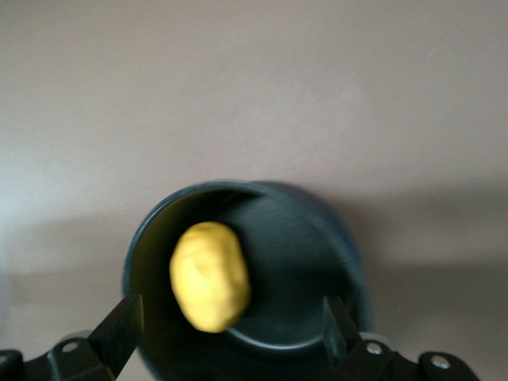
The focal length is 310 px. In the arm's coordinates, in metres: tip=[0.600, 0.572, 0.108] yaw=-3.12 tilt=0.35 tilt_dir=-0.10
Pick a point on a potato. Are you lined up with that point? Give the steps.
Potato: at (209, 275)
Where the gripper would land: (285, 251)
Offset right in the picture ≈ -0.052 m
Offset up in the picture ≈ -0.013 m
Picture right, in the arm's axes = (cos(yaw), sin(yaw)) = (cos(-3.12), sin(-3.12)) = (-1.000, -0.022)
Picture up, in the arm's axes = (-sin(yaw), cos(yaw)) = (0.022, -1.000)
Move = offset right * picture right + offset up * picture up = -0.052 * (-1.000, -0.022) + (-0.013) * (0.022, -1.000) = (0.052, 0.014) m
Goal = tip + move = (0.600, 0.572) + (0.052, 0.014) = (0.652, 0.586) m
Distance to move = sqrt(0.052^2 + 0.014^2) = 0.054 m
Lined up (within 0.02 m)? 0.054 >= 0.02, so no
